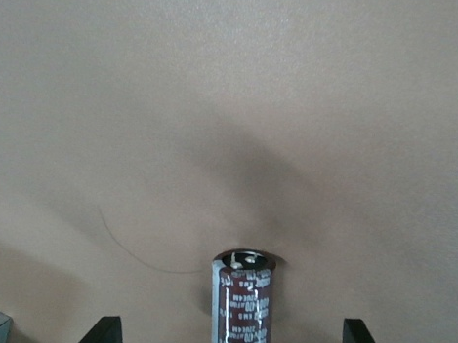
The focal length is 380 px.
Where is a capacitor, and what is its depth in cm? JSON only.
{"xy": [242, 305], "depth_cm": 17.2}
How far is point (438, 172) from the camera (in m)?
0.171
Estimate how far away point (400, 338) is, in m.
0.194
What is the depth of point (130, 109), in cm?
18.5
